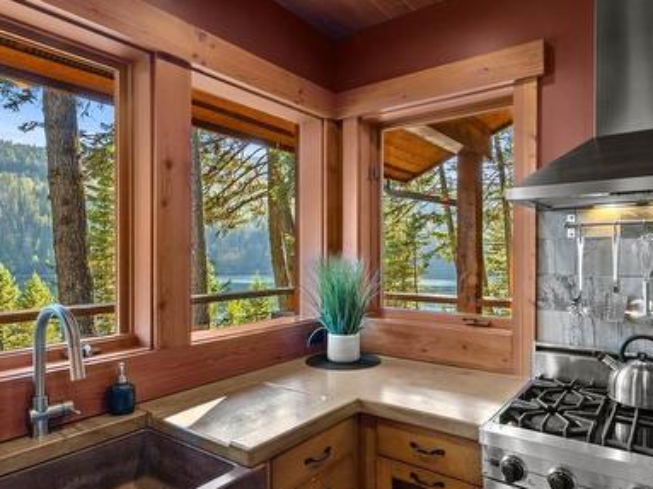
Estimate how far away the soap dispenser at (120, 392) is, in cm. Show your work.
Edge pixels: (120, 361), (120, 416)
Real size ≈ 17.2 cm
Size in pixels = 416 - 361 = 55 px
Focal length ≈ 490 px
Distance = focal length · real size / size in pixels = 490 · 17.2 / 55 = 153.2 cm
